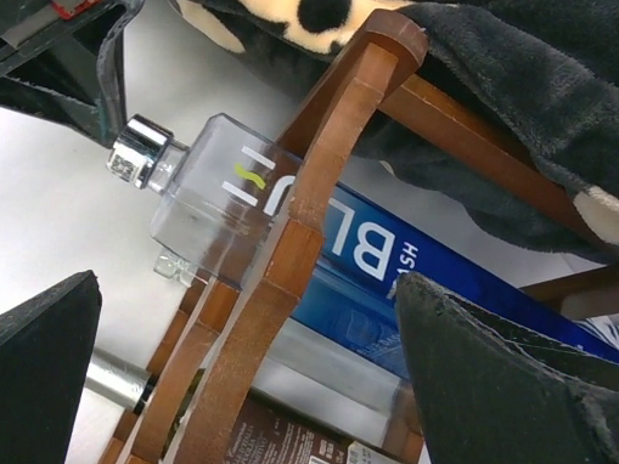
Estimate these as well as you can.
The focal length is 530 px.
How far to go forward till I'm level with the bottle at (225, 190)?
~9.1cm
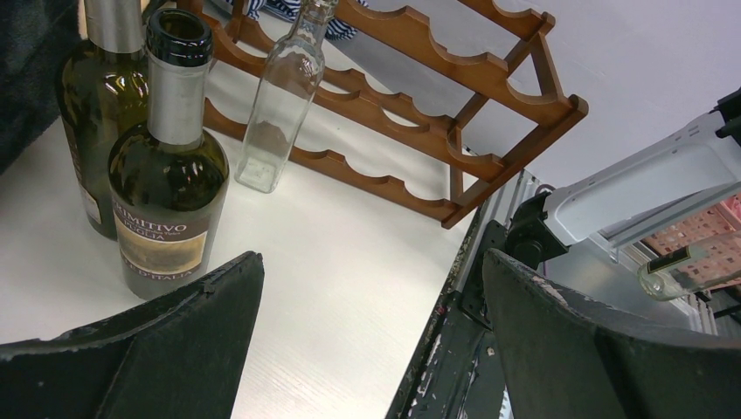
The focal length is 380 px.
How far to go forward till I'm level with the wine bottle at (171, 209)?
~7.3cm
